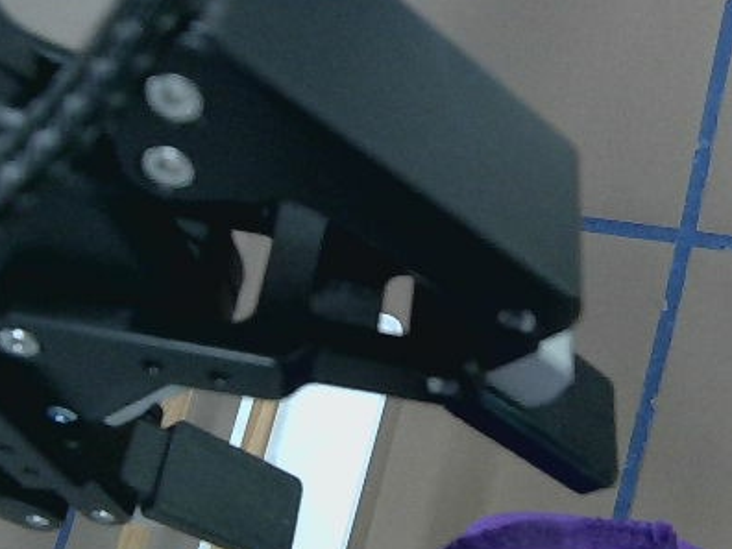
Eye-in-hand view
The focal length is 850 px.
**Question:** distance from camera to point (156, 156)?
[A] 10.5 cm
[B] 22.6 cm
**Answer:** A

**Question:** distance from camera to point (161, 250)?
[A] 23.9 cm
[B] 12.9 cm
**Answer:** B

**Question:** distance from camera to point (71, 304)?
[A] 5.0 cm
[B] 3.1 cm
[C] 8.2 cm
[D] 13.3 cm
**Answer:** D

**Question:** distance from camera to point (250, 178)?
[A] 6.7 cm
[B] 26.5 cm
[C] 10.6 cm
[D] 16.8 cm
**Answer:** C

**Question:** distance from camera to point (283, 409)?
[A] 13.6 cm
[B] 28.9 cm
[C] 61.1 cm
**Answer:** C

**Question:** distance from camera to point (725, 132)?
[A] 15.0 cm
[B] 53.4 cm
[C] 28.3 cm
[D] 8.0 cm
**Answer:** B

